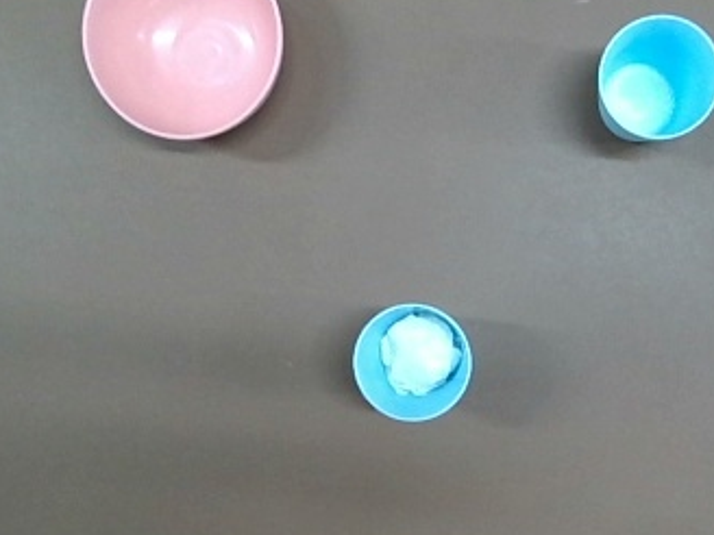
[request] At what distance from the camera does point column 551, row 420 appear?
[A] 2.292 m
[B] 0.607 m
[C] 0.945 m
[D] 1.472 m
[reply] B
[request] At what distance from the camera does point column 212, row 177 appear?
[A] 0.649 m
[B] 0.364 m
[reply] A
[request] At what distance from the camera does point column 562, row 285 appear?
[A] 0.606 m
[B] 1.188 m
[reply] A
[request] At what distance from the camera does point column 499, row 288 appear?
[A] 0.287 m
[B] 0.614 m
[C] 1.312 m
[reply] B
